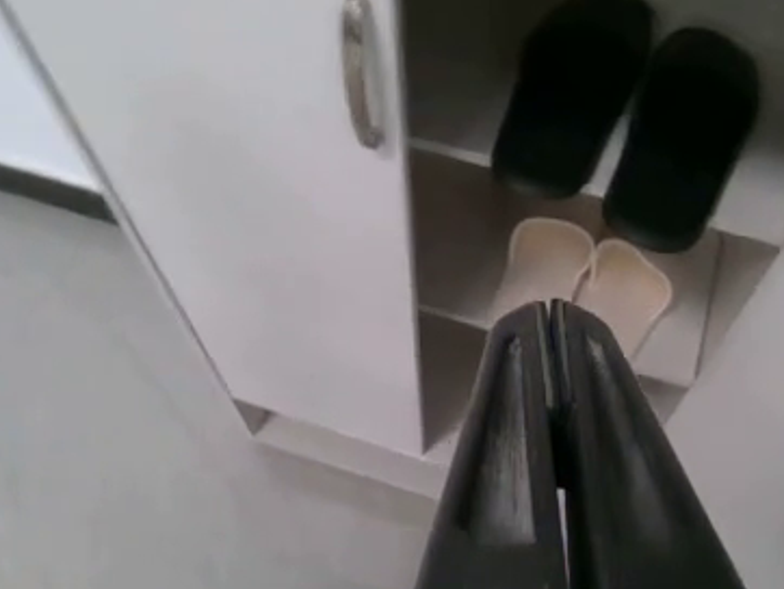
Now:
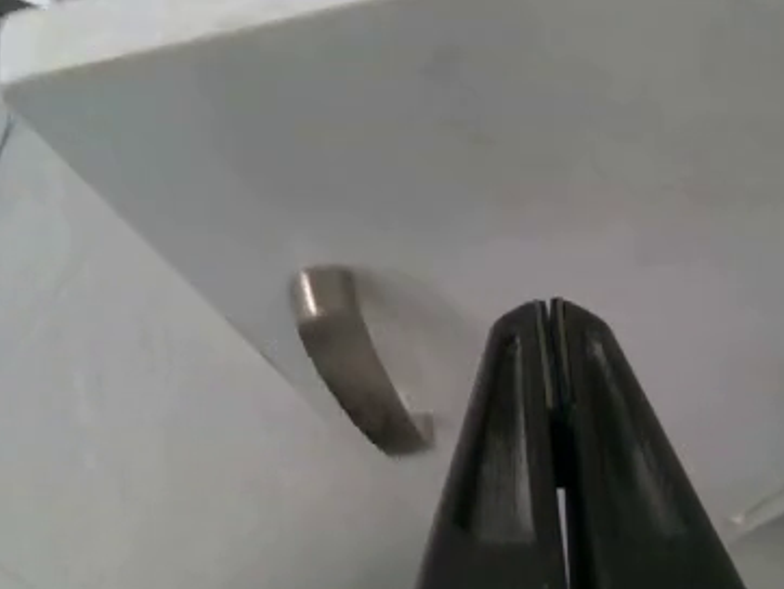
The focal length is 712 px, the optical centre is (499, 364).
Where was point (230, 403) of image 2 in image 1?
[159, 488]
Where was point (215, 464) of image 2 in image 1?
[149, 547]
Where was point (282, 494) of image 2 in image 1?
[219, 565]
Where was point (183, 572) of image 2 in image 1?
out of view
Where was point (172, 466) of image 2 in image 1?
[104, 555]
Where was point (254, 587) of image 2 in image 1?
out of view
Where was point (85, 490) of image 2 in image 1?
out of view
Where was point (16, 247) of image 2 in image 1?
out of view
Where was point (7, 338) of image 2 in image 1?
out of view
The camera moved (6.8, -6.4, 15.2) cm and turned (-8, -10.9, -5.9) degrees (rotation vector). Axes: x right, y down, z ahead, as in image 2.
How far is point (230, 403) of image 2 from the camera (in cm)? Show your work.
Same point in image 1: (159, 488)
Lens distortion: small
Without the rotation = (159, 488) rotated by (8, 10.9, 5.9) degrees = (311, 356)
Disparity in x = 311 − 230 = 81 px
Pixels from centre = 311 − 499 = -188 px
Depth = (focal length × move right − pixels from centre × move ahead) ÷ disparity = (712 × 6.8 − (-188) × 15.2) ÷ 81 = (4841.6 − (-2857.6)) ÷ 81 = 7699.2 ÷ 81 = 95.1 cm
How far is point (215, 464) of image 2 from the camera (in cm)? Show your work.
Same point in image 1: (149, 547)
Lens distortion: small
Without the rotation = (149, 547) rotated by (8, 10.9, 5.9) degrees = (300, 408)
Disparity in x = 300 − 215 = 85 px
Pixels from centre = 300 − 499 = -199 px
Depth = (focal length × move right − pixels from centre × move ahead) ÷ disparity = (712 × 6.8 − (-199) × 15.2) ÷ 85 = (4841.6 − (-3024.8)) ÷ 85 = 7866.4 ÷ 85 = 92.5 cm
